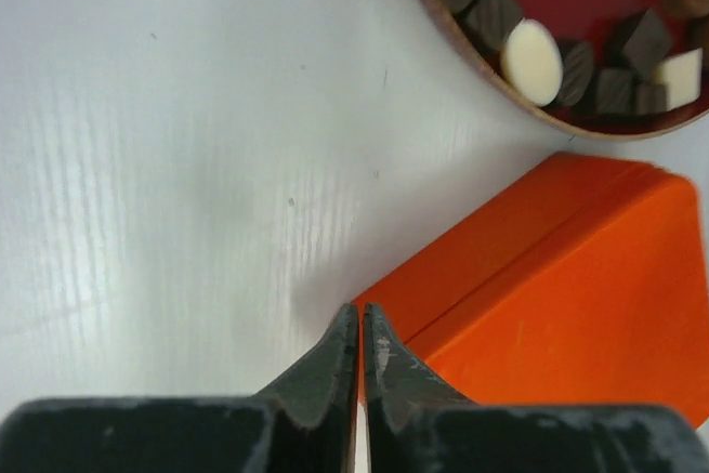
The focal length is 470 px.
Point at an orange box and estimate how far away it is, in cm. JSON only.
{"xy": [549, 303], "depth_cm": 20.1}
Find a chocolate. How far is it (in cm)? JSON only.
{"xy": [638, 47], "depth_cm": 23.8}
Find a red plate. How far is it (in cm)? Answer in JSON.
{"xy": [580, 14], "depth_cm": 23.7}
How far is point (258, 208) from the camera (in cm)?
20.7
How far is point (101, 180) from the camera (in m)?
0.181
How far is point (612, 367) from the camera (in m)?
0.232
